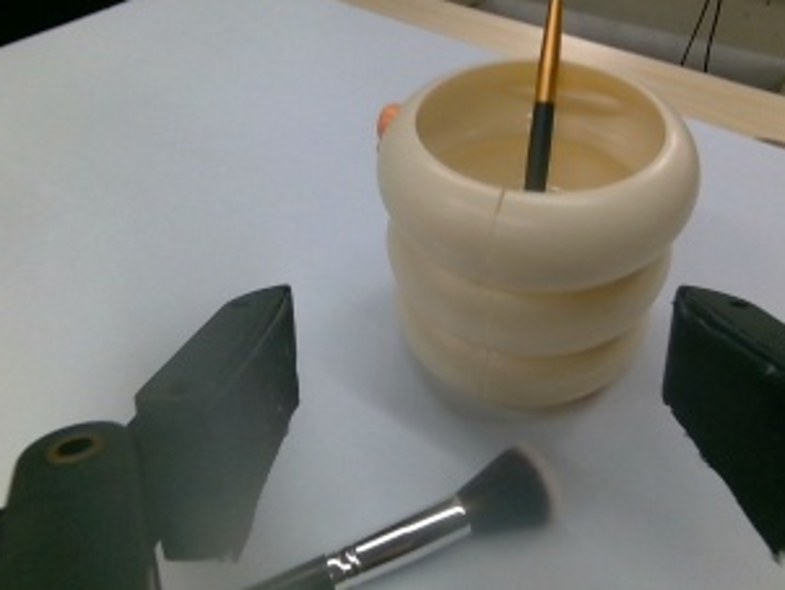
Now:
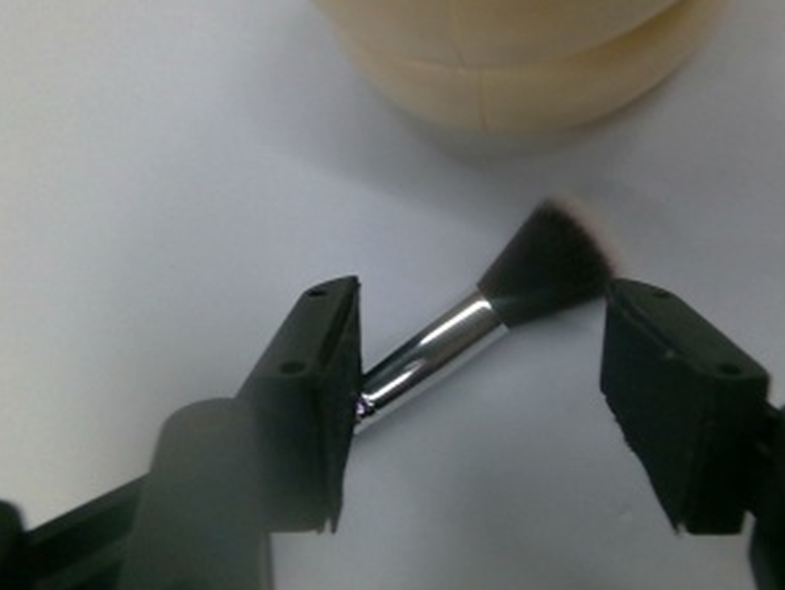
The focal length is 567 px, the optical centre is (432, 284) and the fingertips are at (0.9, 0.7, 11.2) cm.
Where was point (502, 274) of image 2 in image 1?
[478, 487]
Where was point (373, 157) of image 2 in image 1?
[395, 396]
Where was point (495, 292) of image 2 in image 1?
[471, 499]
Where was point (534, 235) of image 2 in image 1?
[502, 465]
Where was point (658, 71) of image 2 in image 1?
[594, 384]
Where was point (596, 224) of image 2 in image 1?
[544, 472]
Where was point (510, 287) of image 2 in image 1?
[479, 497]
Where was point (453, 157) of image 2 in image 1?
[450, 409]
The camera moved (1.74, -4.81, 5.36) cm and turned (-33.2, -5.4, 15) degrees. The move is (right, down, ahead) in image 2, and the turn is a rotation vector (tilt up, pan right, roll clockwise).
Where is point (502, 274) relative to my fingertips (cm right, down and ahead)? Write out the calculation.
Match in image 1: (478, 487)
Lens distortion: small
Without the rotation = (478, 487) rotated by (33.2, 5.4, -15) degrees = (538, 126)
Shift in y = 126 - 274 = -148 px
Pixels from centre = 126 - 284 = -158 px
Depth = (focal length * move down - pixels from centre * move ahead) / shift = (567 * (-4.81) - (-158) * 5.36) / (-148) = (-2727.27 - (-846.88)) / (-148) = -1880.39 / (-148) = 12.7 cm
Right of the camera = (x - centre x) * depth / focal length = (502 - 432) * 12.7 / 567 = 1.6 cm
Down from the camera = (y - centre y) * depth / focal length = (274 - 284) * 12.7 / 567 = -0.2 cm
From the fingertips = (right, down, depth) - fingertips = (1.6, -0.2, 12.7) - (0.9, 0.7, 11.2) = (0.7, -0.9, 1.5) cm
If I closed now, would that point be between the fingertips? no
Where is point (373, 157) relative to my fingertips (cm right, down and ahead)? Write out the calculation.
Match in image 1: (395, 396)
Lens distortion: small
Without the rotation = (395, 396) rotated by (33.2, 5.4, -15) degrees = (435, 57)
Shift in y = 57 - 157 = -100 px
Pixels from centre = 57 - 284 = -227 px
Depth = (focal length * move down - pixels from centre * move ahead) / shift = (567 * (-4.81) - (-227) * 5.36) / (-100) = (-2727.27 - (-1216.72)) / (-100) = -1510.55 / (-100) = 15.1 cm
Right of the camera = (x - centre x) * depth / focal length = (373 - 432) * 15.1 / 567 = -1.6 cm
Down from the camera = (y - centre y) * depth / focal length = (157 - 284) * 15.1 / 567 = -3.4 cm
From the fingertips = (right, down, depth) - fingertips = (-1.6, -3.4, 15.1) - (0.9, 0.7, 11.2) = (-2.5, -4.1, 3.9) cm
If I closed now, would that point be between the fingertips? no
